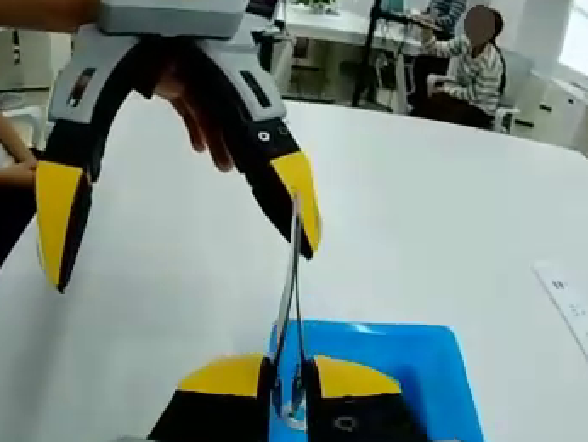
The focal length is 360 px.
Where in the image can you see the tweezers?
[291,291]

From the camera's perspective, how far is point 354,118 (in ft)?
2.17

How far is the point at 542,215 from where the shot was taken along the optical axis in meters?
0.47

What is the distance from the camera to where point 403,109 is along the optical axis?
2247 millimetres

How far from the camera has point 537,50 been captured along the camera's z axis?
10.106ft

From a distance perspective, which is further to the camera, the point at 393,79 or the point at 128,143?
the point at 393,79

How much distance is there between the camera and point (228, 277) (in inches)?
12.05

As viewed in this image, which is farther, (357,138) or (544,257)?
(357,138)

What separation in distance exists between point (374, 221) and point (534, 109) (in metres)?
3.80

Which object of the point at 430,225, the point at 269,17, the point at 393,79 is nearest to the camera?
the point at 430,225

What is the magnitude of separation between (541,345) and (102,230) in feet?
1.47

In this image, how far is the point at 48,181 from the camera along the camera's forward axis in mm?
118

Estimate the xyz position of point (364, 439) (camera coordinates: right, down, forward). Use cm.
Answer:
(1.5, 4.7, 6.6)

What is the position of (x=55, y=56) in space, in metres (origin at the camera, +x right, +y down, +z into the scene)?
(-2.183, -1.448, 2.483)

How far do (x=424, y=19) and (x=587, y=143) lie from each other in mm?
1860

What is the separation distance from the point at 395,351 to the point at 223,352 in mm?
122

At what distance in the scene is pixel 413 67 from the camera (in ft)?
6.97

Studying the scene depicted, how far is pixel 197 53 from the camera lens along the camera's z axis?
0.563 ft
